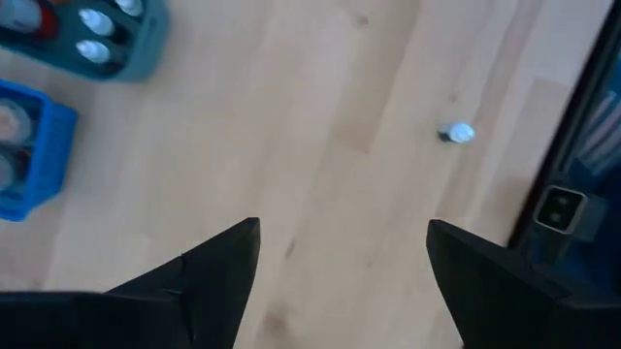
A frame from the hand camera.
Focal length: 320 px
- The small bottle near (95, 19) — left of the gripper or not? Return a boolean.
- true
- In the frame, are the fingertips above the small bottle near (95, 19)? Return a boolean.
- false
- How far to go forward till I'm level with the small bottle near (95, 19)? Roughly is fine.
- 20cm
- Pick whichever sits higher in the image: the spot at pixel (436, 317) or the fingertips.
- the fingertips
